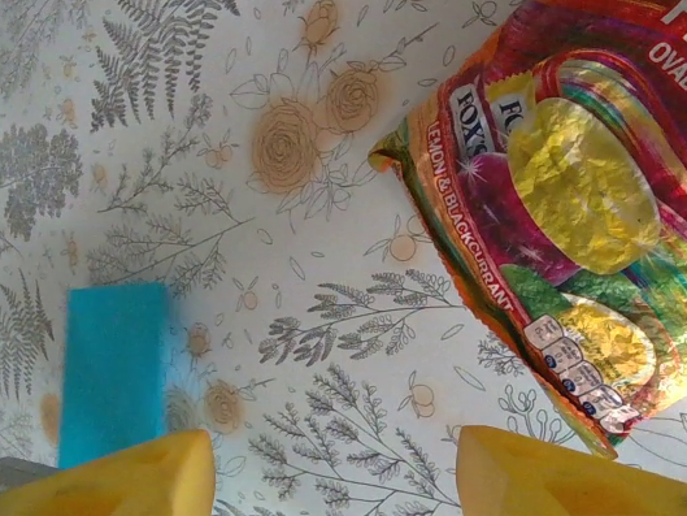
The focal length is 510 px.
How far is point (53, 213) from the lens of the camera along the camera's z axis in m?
0.358

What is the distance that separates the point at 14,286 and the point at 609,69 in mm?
430

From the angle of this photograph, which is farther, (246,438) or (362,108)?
(246,438)

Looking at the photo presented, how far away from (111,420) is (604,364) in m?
0.269

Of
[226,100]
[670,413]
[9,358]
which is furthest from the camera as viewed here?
[9,358]

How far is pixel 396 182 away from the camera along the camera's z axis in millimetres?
208

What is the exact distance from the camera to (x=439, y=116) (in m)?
0.172

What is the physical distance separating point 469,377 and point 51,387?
1.072 ft

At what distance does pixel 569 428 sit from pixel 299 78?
0.181 m

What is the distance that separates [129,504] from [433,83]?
178 mm

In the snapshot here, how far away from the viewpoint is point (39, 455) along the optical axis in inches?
15.36

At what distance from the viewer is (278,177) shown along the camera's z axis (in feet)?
0.793

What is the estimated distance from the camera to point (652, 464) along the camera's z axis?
0.538 ft

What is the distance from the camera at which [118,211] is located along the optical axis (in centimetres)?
31.4

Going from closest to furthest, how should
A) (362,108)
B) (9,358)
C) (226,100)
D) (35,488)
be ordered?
(35,488) < (362,108) < (226,100) < (9,358)

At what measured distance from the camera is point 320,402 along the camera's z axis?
23.6 centimetres

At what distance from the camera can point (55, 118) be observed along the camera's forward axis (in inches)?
13.75

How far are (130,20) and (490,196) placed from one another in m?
0.253

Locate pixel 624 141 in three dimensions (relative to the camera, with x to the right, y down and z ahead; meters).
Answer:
(0.075, -0.031, 0.136)

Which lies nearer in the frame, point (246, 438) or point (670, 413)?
point (670, 413)

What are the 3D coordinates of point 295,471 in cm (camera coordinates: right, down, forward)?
(-2.4, 10.4, 24.6)

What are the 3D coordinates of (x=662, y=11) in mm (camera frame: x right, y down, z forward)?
(82, -63, 131)
